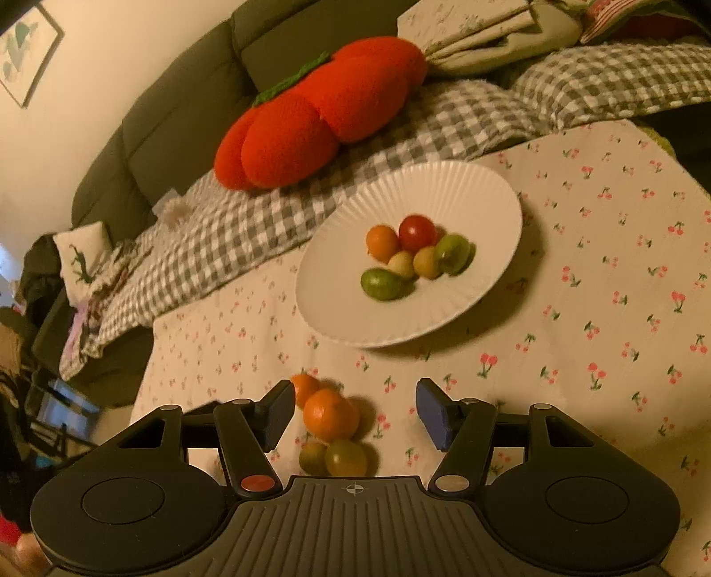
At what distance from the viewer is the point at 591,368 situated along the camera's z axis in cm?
16.8

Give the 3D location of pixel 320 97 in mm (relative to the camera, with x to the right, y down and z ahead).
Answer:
(-43, -249, 335)

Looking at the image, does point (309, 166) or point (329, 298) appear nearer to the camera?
point (329, 298)

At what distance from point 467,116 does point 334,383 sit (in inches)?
13.26

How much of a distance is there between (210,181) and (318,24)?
19.86 inches

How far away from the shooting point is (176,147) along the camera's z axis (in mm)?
852

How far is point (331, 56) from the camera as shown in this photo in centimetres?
38.0

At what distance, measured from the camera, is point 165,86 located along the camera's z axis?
76.2 cm

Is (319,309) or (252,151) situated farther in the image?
(252,151)

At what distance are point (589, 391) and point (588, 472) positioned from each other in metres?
0.145

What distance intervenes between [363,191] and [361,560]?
35.3cm

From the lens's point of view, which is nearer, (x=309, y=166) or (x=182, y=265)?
(x=309, y=166)

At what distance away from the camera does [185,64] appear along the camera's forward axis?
2.359 feet

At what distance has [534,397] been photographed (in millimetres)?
181

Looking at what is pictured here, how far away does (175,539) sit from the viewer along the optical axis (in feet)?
0.122

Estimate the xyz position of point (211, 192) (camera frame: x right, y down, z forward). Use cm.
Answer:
(-33.4, -26.5, 68.2)

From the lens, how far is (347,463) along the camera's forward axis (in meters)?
0.203

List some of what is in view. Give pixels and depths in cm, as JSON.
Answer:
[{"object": "white ribbed plate", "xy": [444, 186], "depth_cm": 30.4}, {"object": "orange pumpkin cushion", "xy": [320, 111], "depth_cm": 33.9}]
